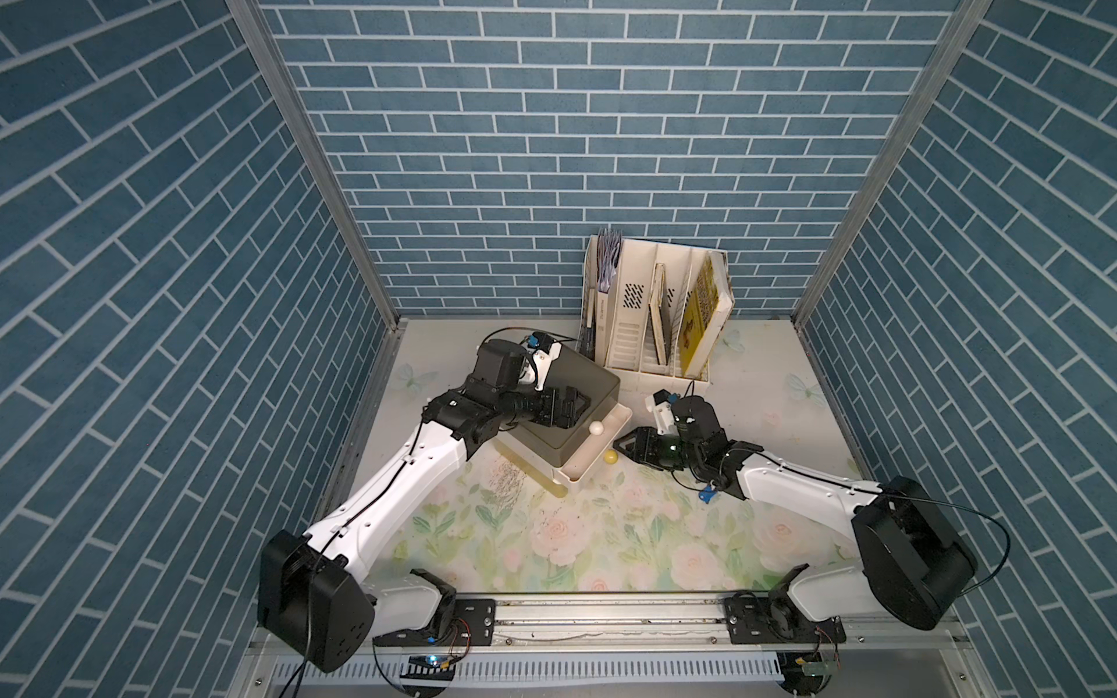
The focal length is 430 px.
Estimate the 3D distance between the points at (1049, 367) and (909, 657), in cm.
54.7
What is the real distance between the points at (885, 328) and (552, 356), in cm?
74.4
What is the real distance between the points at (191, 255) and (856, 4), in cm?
112.3
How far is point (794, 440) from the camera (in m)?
0.99
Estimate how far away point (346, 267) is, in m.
1.05
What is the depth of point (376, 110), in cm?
83.9
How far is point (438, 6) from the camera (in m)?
0.72
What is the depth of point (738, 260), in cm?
111.9
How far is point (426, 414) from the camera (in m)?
0.54
